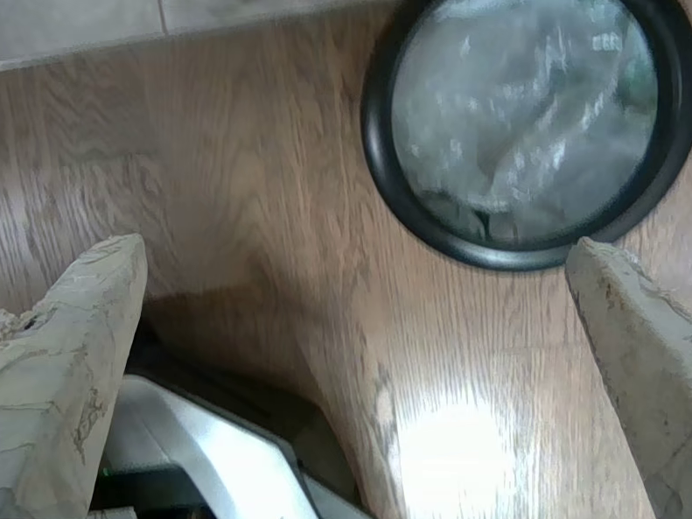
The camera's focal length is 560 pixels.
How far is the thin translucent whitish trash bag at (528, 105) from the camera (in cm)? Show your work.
Physical span: about 16.7 cm
Edge pixels: (393, 116), (656, 96)
Span in pixels = sqrt((656 - 393)^2 + (116 - 96)^2) = 264 px
Distance from the camera = focal length * physical span / span in pixels = 560 * 16.7 / 264 = 35.4 cm
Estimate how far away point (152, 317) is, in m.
0.78
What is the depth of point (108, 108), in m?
0.70
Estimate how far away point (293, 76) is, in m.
0.67
